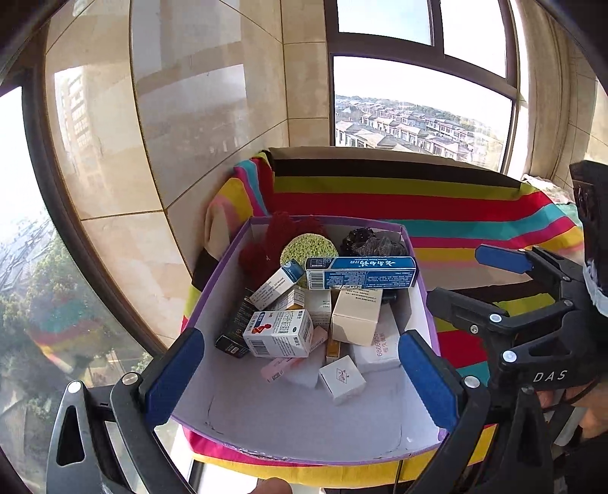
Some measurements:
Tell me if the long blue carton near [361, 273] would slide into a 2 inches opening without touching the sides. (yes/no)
yes

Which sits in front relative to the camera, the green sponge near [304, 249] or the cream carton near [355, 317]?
cream carton

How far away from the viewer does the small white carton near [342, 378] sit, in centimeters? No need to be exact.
22

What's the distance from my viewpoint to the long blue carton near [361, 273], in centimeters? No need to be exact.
24

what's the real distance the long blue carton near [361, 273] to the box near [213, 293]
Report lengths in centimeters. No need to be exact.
16

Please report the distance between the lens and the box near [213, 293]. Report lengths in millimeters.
241

